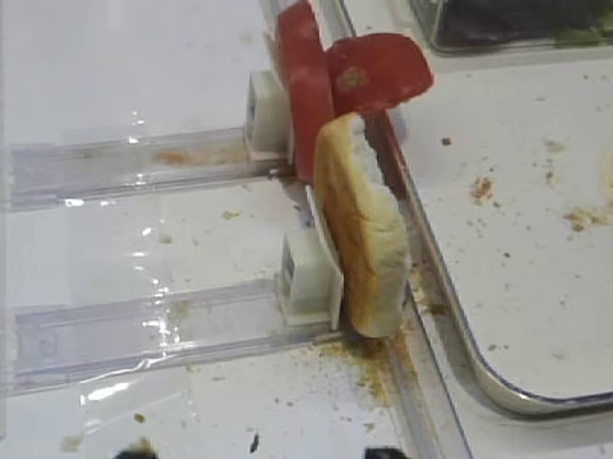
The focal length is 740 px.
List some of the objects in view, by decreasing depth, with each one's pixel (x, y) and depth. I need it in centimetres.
clear plastic rail: [37, 177]; 37.5 cm
white plastic block: [268, 117]; 35.5 cm
white plastic block: [311, 278]; 29.8 cm
bread slice: [365, 222]; 26.3 cm

